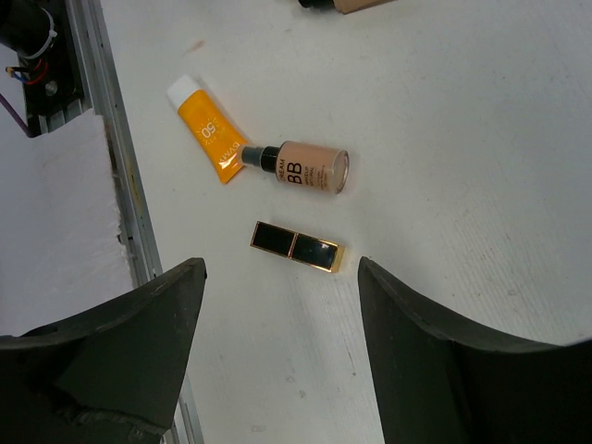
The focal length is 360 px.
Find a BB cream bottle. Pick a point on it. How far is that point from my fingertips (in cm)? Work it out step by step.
Where the fingertips would meet: pixel (281, 267), depth ≈ 14.9 cm
BB cream bottle: pixel (317, 166), depth ≈ 28.2 cm
Ahead = object depth − fingertip depth = 28.2 − 14.9 = 13.3 cm
Right of the fingertips ≈ 2.3 cm
Down from the fingertips ≈ -6.3 cm
Straight-line distance = √(ahead² + right² + down²) = √(13.3² + 2.3² + (-6.3)²) = 14.9 cm
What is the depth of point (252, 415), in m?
0.313
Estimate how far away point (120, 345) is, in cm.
8.0
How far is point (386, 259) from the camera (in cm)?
29.0
